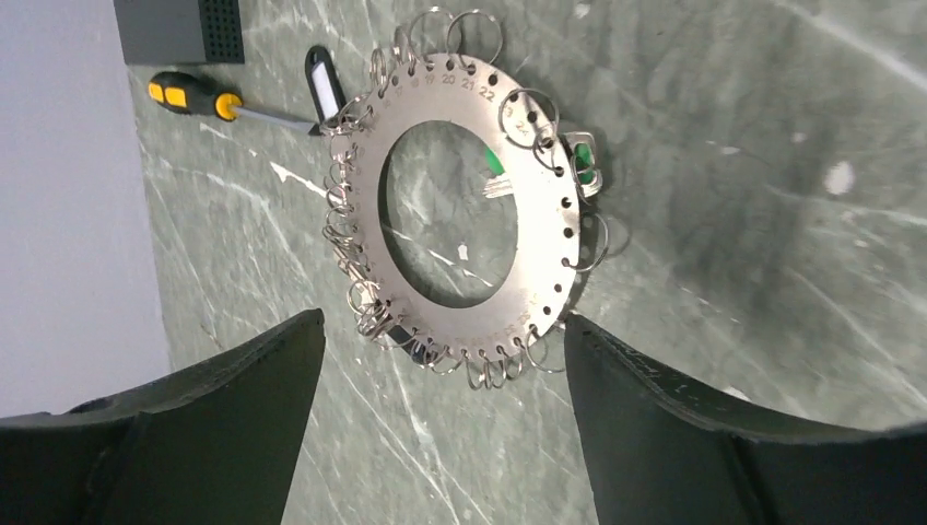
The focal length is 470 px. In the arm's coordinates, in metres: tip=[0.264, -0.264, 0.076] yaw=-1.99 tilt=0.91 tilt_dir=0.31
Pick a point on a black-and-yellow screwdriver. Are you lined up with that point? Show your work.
Black-and-yellow screwdriver: at (188, 95)
Going straight down, the gripper lands at: (539, 281)
Error right in the picture ≈ -0.281 m
Error up in the picture ≈ 0.085 m
Picture right, in the arm's axes = (cos(yaw), sin(yaw)) = (cos(-1.99), sin(-1.99)) = (-0.407, -0.913)
Picture up, in the arm's axes = (-sin(yaw), cos(yaw)) = (0.913, -0.407)
Move = error right · picture right + error up · picture up = -0.281 · (-0.407, -0.913) + 0.085 · (0.913, -0.407) = (0.192, 0.222) m
Goal = tip + move = (0.264, -0.264) + (0.192, 0.222) = (0.456, -0.042) m
Length of the move = √(0.192² + 0.222²) = 0.294 m
Lined up (within 0.02 m)? 0.294 ≥ 0.02, so no
